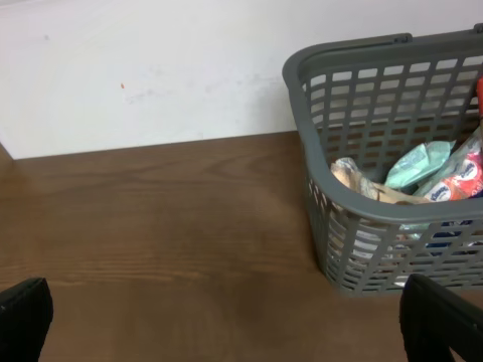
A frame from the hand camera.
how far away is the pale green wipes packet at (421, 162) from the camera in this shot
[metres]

0.514 m.

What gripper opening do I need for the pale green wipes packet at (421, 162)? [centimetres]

4.8 cm.

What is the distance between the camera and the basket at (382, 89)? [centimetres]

48.1 cm.

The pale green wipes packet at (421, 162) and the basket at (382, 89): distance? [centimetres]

13.6 cm.

